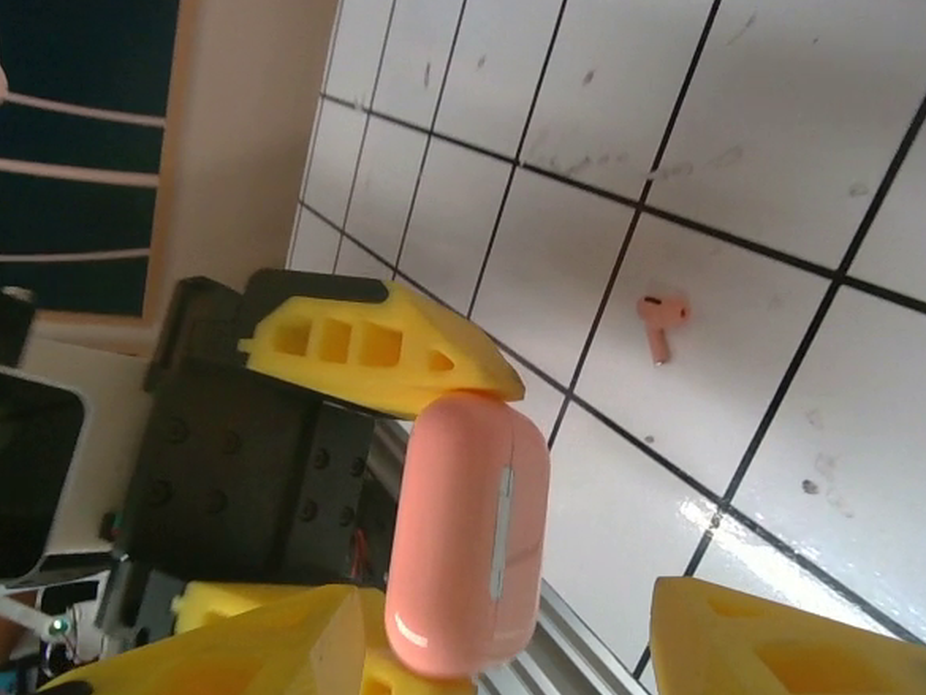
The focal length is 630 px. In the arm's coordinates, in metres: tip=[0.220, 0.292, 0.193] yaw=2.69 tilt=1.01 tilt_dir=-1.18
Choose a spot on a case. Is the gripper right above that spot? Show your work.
Case: pixel (467, 532)
Going straight down, the gripper lands at: (918, 524)
Gap right in the picture ≈ -0.024 m
Gap up in the picture ≈ 0.009 m
Picture right, in the arm's axes = (cos(yaw), sin(yaw)) = (cos(2.69), sin(2.69)) = (-0.900, 0.436)
Picture up, in the arm's axes = (-sin(yaw), cos(yaw)) = (-0.436, -0.900)
Move = gap right × picture right + gap up × picture up = -0.024 × (-0.900, 0.436) + 0.009 × (-0.436, -0.900) = (0.018, -0.019) m
Goal = tip + move = (0.220, 0.292) + (0.018, -0.019) = (0.238, 0.273) m
Distance to move = √(0.018² + (-0.019)²) = 0.026 m
Lined up (within 0.02 m)? 0.026 ≥ 0.02, so no
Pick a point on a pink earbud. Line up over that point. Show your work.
Pink earbud: pixel (662, 326)
Going straight down, the gripper lands at: (918, 524)
Gap right in the picture ≈ -0.088 m
Gap up in the picture ≈ 0.082 m
Picture right, in the arm's axes = (cos(yaw), sin(yaw)) = (cos(2.69), sin(2.69)) = (-0.900, 0.436)
Picture up, in the arm's axes = (-sin(yaw), cos(yaw)) = (-0.436, -0.900)
Move = gap right × picture right + gap up × picture up = -0.088 × (-0.900, 0.436) + 0.082 × (-0.436, -0.900) = (0.043, -0.112) m
Goal = tip + move = (0.220, 0.292) + (0.043, -0.112) = (0.263, 0.180) m
Distance to move = √(0.043² + (-0.112)²) = 0.120 m
Lined up already (within 0.02 m)? 0.120 ≥ 0.02, so no
